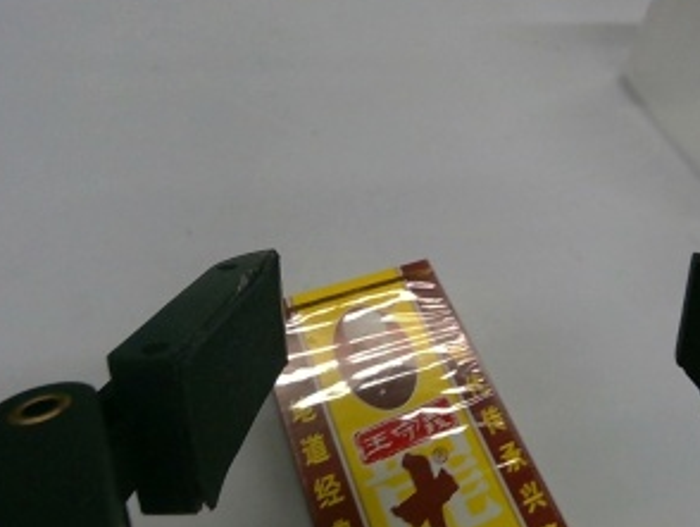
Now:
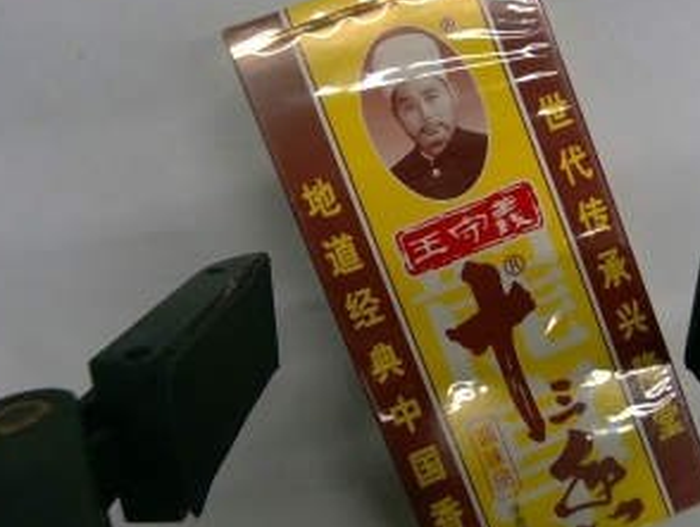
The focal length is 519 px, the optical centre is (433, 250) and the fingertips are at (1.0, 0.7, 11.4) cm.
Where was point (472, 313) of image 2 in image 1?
[411, 493]
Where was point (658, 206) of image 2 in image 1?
[539, 412]
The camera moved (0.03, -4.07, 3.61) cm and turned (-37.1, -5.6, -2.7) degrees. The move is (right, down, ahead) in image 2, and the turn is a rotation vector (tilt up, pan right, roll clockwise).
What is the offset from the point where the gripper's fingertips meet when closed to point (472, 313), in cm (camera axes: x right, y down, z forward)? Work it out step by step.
In image 1: (411, 493)
Lens distortion: small
Without the rotation = (411, 493) rotated by (37.1, 5.6, 2.7) degrees = (461, 139)
Shift in y = 139 − 313 = -174 px
Pixels from centre = 139 − 250 = -111 px
Depth = (focal length × move down − pixels from centre × move ahead) / shift = (519 × (-4.07) − (-111) × 3.61) / (-174) = (-2112.33 − (-400.71)) / (-174) = -1711.62 / (-174) = 9.8 cm
Right of the camera = (x − centre x) × depth / focal length = (472 − 433) × 9.8 / 519 = 0.7 cm
Down from the camera = (y − centre y) × depth / focal length = (313 − 250) × 9.8 / 519 = 1.2 cm
Offset = (right, down, depth) − fingertips = (0.7, 1.2, 9.8) − (1.0, 0.7, 11.4) = (-0.3, 0.5, -1.6) cm
If I closed now, would that point be between the fingertips? yes
